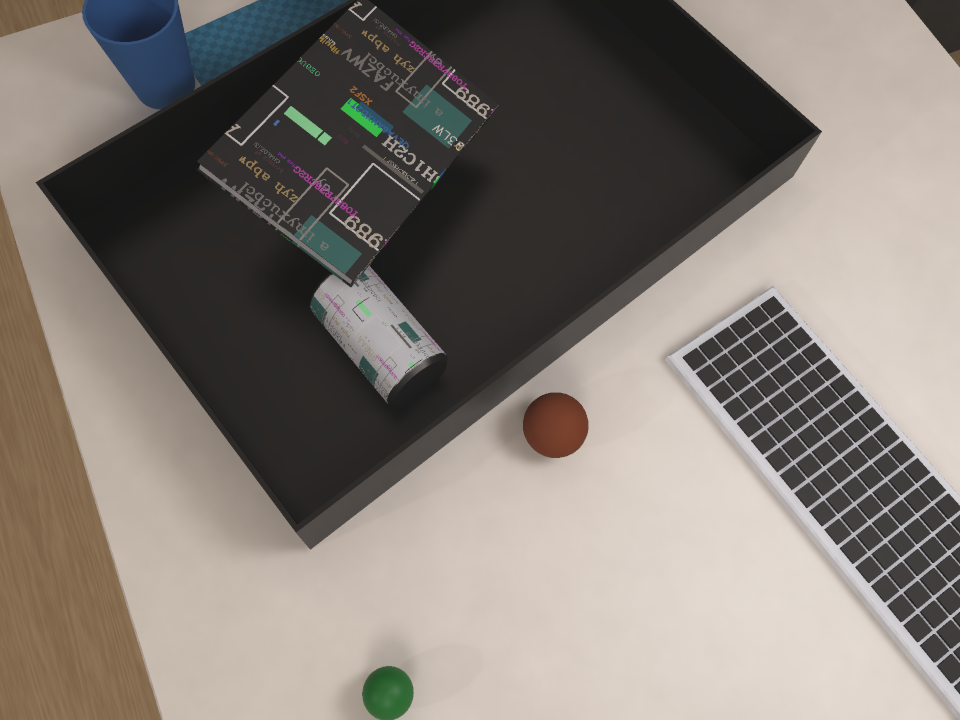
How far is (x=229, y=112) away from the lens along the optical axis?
86.7 centimetres

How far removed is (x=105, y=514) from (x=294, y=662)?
0.206 meters

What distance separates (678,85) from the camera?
930 millimetres

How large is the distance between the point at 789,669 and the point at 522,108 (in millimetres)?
589

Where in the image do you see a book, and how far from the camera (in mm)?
[349,140], 775 mm

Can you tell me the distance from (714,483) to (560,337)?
18.8cm

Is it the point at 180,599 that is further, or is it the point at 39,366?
the point at 39,366

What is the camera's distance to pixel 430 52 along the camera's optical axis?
2.714 ft

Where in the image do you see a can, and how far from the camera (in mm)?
[379,336], 739 mm

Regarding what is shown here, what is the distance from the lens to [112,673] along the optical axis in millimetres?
1348

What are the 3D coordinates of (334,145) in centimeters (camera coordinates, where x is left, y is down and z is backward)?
(12.8, -18.8, -76.9)

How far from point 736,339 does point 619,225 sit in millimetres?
161

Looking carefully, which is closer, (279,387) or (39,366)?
(279,387)

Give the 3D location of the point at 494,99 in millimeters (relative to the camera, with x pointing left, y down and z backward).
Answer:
(-15, -272, -915)

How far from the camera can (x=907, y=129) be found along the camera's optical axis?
0.922 metres

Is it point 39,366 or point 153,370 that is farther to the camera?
point 39,366

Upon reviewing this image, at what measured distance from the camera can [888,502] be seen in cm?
75.2

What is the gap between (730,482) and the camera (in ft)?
2.531

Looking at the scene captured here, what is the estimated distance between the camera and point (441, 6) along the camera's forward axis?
0.959m
